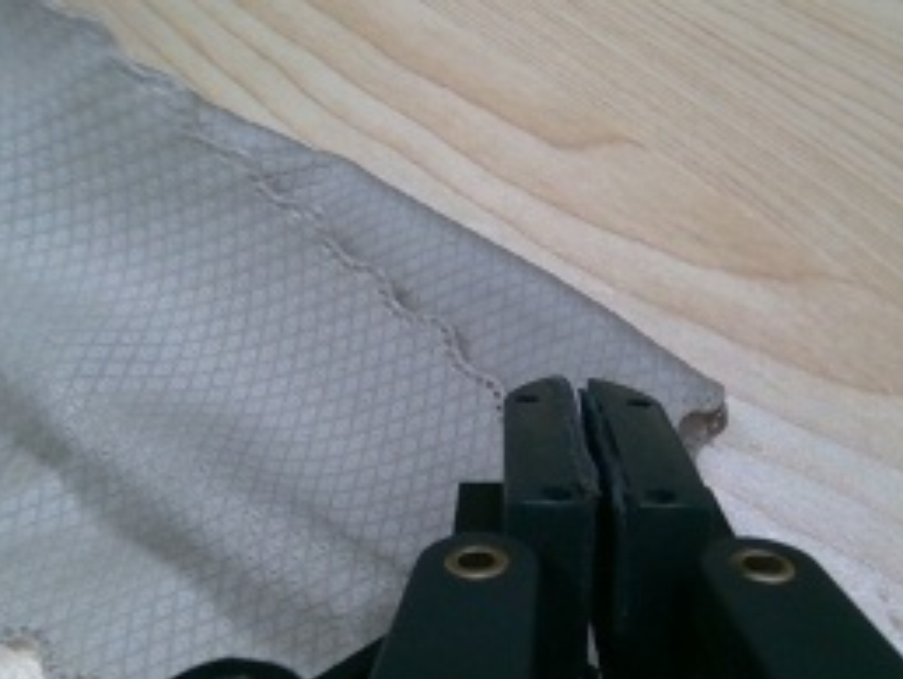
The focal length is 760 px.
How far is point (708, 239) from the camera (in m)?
0.156
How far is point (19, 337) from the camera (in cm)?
12.1
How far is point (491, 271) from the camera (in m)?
0.130
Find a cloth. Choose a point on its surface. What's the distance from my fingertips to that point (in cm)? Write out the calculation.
Where the fingertips would meet: pixel (573, 464), depth: about 11.2 cm
Cloth: pixel (152, 355), depth: about 12.1 cm
Forward = object depth - fingertip depth = 12.1 - 11.2 = 0.9 cm
Right of the fingertips: about -6.7 cm
Down from the fingertips: about -1.7 cm
Distance = sqrt(forward^2 + right^2 + down^2) = sqrt(0.9^2 + (-6.7)^2 + (-1.7)^2) = 7.0 cm
